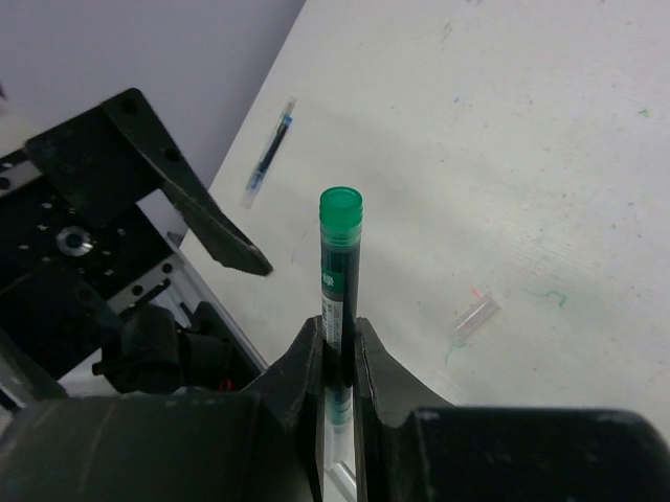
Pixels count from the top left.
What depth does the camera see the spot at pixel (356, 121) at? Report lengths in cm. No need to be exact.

49 centimetres from the camera.

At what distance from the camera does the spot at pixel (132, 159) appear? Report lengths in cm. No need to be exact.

Approximately 21 centimetres.

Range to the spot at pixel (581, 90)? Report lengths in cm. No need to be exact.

About 33 centimetres.

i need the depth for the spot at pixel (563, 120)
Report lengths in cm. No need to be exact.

It's roughly 33 centimetres from the lens.

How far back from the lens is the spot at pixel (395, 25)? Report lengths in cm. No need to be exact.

Approximately 48 centimetres.

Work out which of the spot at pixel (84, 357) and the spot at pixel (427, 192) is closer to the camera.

The spot at pixel (84, 357) is the nearer one.

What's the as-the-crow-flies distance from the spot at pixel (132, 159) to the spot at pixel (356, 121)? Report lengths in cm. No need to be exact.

Estimated: 32 centimetres.

